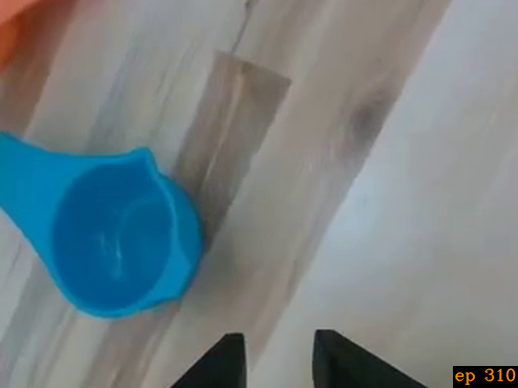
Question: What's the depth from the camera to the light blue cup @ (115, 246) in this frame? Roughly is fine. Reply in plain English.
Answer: Somewhere near 241 millimetres.

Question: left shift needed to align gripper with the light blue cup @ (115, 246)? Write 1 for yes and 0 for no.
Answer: 1

